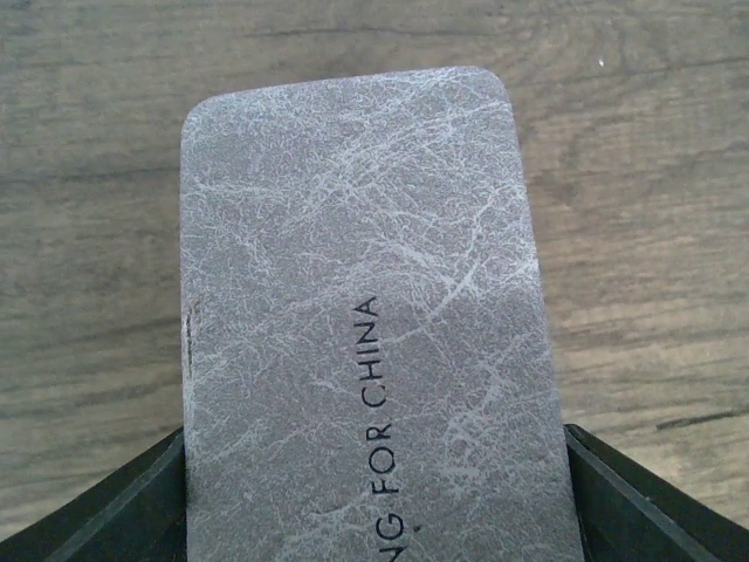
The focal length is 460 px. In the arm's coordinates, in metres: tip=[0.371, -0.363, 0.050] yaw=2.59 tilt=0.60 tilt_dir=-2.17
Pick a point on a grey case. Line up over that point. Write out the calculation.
Grey case: at (372, 403)
Going straight down, the gripper lands at: (382, 452)
Error right in the picture ≈ -0.002 m
Error up in the picture ≈ 0.011 m
Picture right, in the arm's axes = (cos(yaw), sin(yaw)) = (cos(2.59), sin(2.59)) = (-0.852, 0.524)
Picture up, in the arm's axes = (-sin(yaw), cos(yaw)) = (-0.524, -0.852)
Move = error right × picture right + error up × picture up = -0.002 × (-0.852, 0.524) + 0.011 × (-0.524, -0.852) = (-0.004, -0.010) m
Target = tip + move = (0.371, -0.363) + (-0.004, -0.010) = (0.367, -0.373) m
Distance to move = √((-0.004)² + (-0.010)²) = 0.011 m
Lined up before moving (within 0.02 m)? 0.011 < 0.02, so yes
